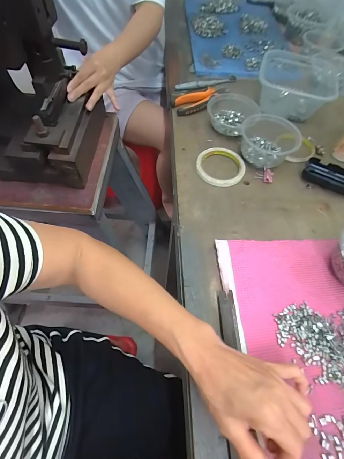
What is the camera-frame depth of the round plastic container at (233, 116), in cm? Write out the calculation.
Edges: (207, 112), (259, 112)
True size across the view ≈ 11.7 cm
Size in the image = 259 - 207 = 52 px
Focal length ≈ 250 px
Depth = focal length × true size / size in the image = 250 × 11.7 / 52 = 56.2 cm
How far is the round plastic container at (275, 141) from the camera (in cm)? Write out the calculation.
Edges: (241, 141), (302, 141)
True size across the view ≈ 12.9 cm
Size in the image = 302 - 241 = 61 px
Depth = focal length × true size / size in the image = 250 × 12.9 / 61 = 52.9 cm
